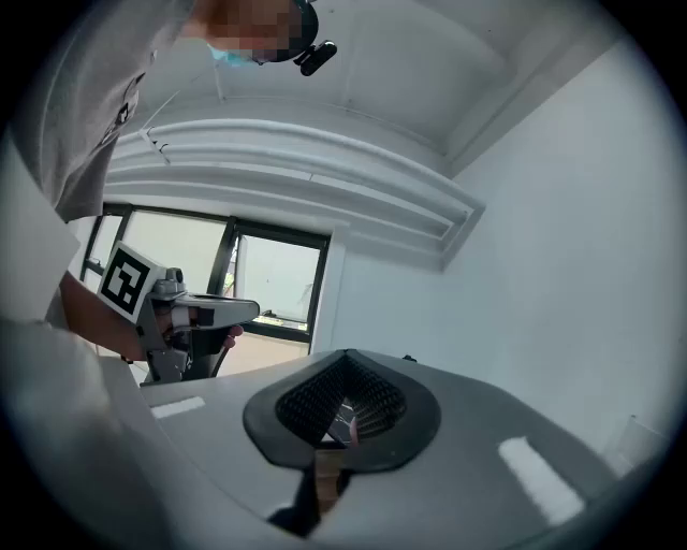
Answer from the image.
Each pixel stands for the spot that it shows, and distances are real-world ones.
The spot at (312, 280) and the spot at (487, 230) are 5.0 feet apart.
Straight-line distance, the spot at (246, 239) to the spot at (427, 239): 5.8 feet.
The distance between the lens and the spot at (227, 215) is 4.2 feet.
The spot at (439, 344) is at a depth of 4.0 feet.
From the viewpoint of this photo, the spot at (246, 239) is 4.8 feet away.
Looking through the camera, the spot at (312, 280) is about 5.0 feet away.
In camera coordinates, the spot at (487, 230) has a depth of 3.0 feet.
